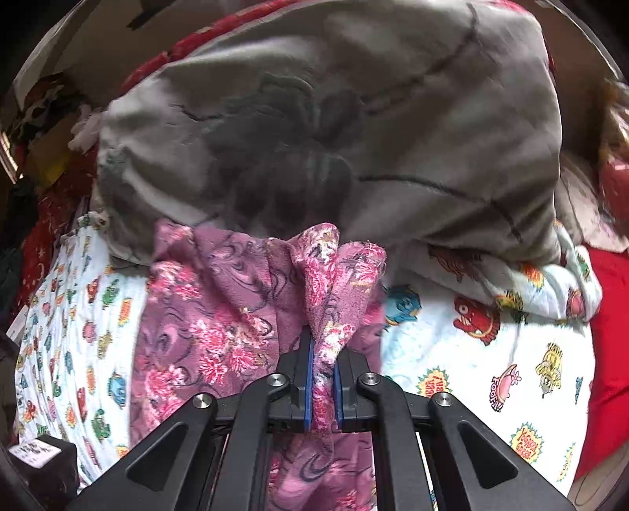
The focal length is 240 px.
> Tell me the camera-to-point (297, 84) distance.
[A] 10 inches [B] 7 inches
B
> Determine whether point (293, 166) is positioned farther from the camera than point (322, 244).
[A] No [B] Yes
B
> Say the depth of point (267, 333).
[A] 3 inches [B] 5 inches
B
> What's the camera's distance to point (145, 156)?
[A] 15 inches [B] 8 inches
B
